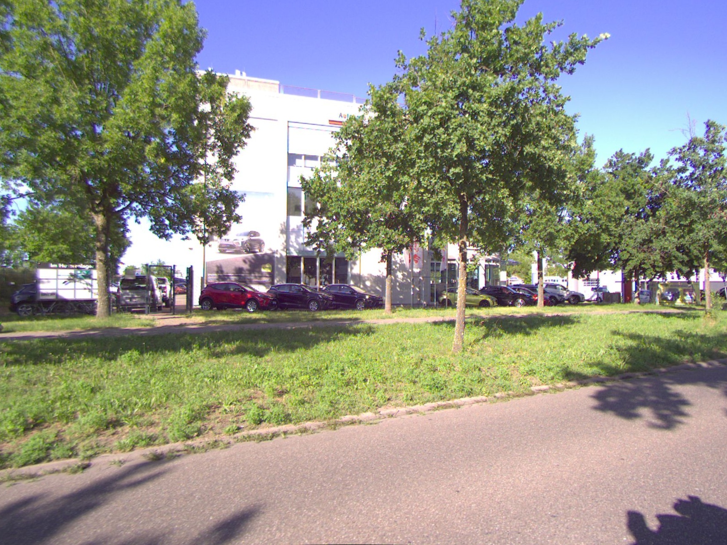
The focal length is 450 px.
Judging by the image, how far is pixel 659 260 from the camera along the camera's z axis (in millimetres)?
37036

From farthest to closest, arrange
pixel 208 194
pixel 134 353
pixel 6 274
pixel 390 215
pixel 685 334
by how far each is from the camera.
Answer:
1. pixel 6 274
2. pixel 390 215
3. pixel 208 194
4. pixel 685 334
5. pixel 134 353

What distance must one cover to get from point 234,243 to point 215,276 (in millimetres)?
2322

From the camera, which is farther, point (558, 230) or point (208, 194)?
point (558, 230)

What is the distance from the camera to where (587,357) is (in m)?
9.15

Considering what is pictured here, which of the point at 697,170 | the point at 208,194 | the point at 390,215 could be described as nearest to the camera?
the point at 208,194

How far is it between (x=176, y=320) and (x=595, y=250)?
28975 mm

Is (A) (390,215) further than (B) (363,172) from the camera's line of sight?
Yes

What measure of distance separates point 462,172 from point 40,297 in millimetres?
16769

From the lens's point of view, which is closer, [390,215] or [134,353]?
[134,353]

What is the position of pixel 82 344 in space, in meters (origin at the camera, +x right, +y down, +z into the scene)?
(-5.99, 1.47, 9.41)

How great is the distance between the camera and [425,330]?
13002 millimetres

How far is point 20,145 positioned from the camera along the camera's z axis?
12.3m

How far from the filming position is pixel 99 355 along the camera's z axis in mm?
8399

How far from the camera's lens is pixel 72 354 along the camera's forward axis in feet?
27.3

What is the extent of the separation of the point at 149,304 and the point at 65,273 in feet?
15.3

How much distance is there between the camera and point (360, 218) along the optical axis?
21.8 m

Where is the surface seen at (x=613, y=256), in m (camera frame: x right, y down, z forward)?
(21.11, -1.30, 38.31)

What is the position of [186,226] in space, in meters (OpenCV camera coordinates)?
(-7.34, -1.84, 18.45)

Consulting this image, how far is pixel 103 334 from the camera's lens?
1058 centimetres

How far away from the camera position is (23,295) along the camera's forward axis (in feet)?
54.4

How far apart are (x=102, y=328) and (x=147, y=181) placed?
5.98m

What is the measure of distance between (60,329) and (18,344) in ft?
10.8
